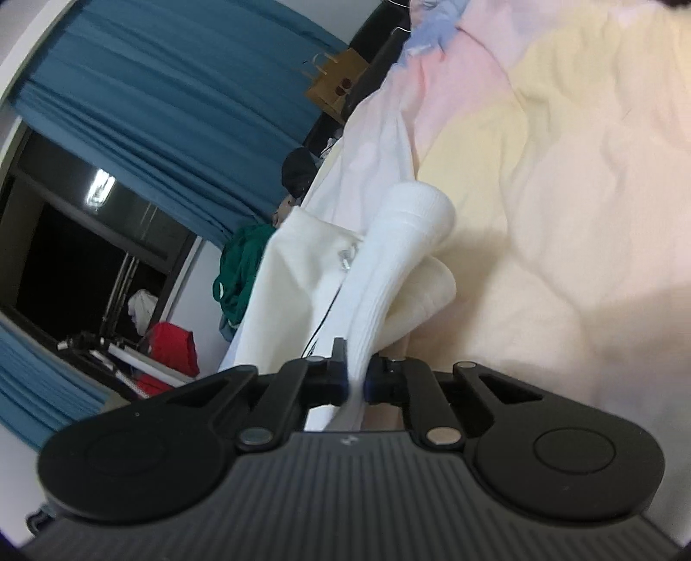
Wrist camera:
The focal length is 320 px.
| depth at point column 473, row 229 | 0.2 m. |
| estimated depth of point column 83, row 244 | 1.4 m. |
| point column 199, row 334 distance to camera | 1.6 m. |
